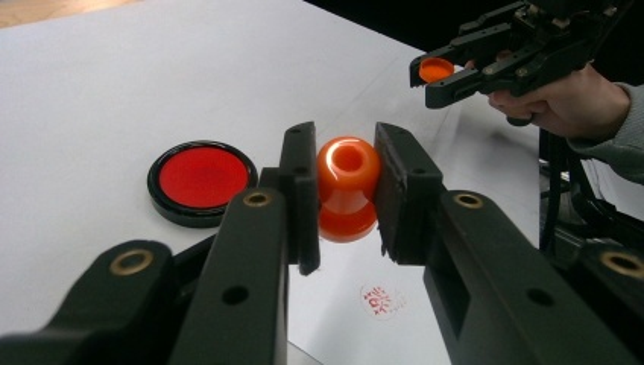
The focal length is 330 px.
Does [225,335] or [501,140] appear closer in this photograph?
[225,335]

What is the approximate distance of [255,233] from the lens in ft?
0.211

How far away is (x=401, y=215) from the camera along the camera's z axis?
0.272ft

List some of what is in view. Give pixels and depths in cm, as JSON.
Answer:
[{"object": "orange stamp", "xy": [347, 186], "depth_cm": 9.7}]

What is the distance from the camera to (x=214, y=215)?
19.8 cm

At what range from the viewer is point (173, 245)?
7.50 inches

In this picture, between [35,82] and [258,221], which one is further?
[35,82]

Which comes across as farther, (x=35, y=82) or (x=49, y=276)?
(x=35, y=82)

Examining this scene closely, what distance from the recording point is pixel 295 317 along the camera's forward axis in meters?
0.177

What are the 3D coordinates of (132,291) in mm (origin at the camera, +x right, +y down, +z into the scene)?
(-30, 17, 51)

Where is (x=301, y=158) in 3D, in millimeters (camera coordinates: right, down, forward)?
(-5, -6, 86)

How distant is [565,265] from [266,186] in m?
0.068

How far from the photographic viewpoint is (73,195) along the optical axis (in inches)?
7.81

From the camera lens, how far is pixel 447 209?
0.073m

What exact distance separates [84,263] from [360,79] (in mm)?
315

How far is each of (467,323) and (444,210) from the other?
0.023m

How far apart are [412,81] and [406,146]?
208 millimetres

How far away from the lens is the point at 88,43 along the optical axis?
0.312 m
